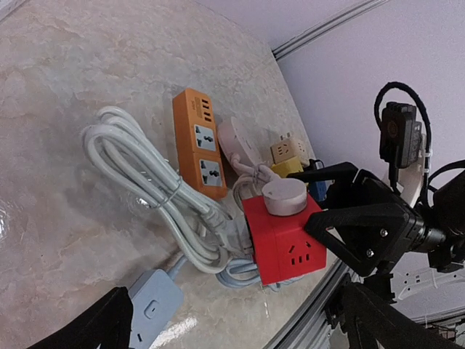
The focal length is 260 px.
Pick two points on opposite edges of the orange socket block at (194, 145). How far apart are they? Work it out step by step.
True size ≈ 5.4 cm
Opposite edges: (177, 148), (217, 141)
Size in pixels = √((217 − 177)² + (148 − 141)²) = 41 px
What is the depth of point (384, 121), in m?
0.196
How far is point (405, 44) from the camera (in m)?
0.587
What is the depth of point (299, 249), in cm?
19.0
